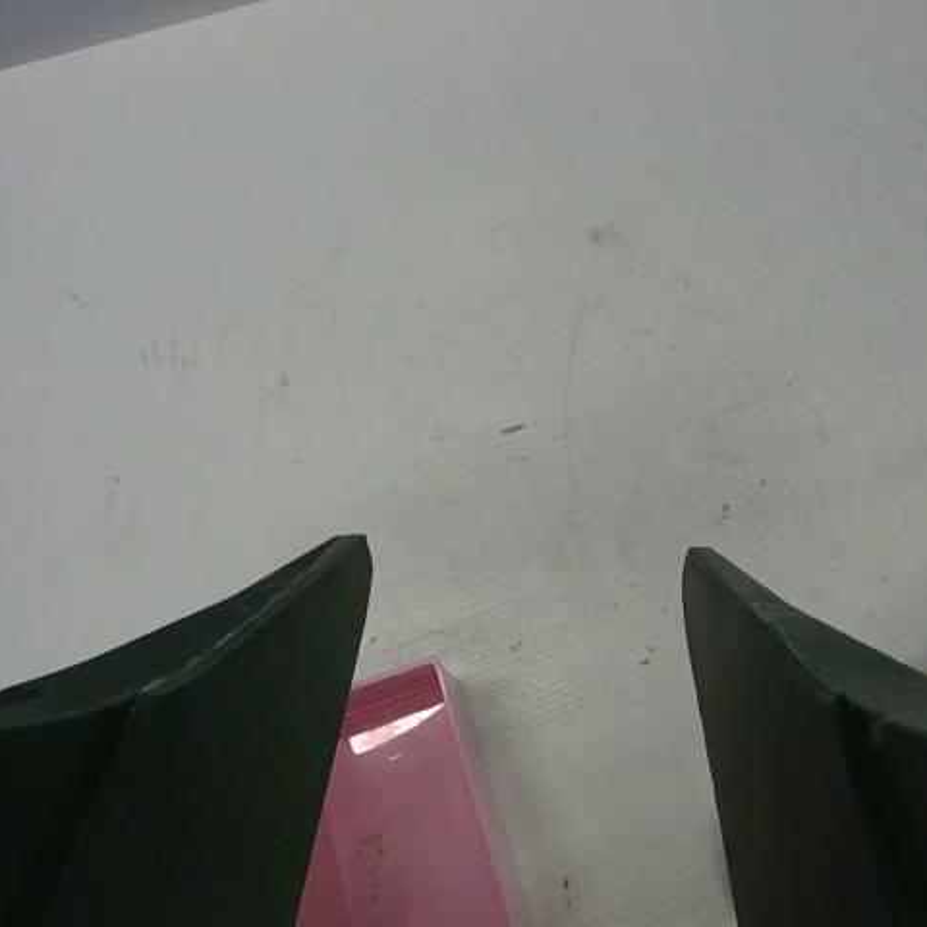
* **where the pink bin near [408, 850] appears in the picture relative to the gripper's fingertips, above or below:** below
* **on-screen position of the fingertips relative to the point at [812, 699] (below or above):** above
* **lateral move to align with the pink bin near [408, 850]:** left: 54 millimeters
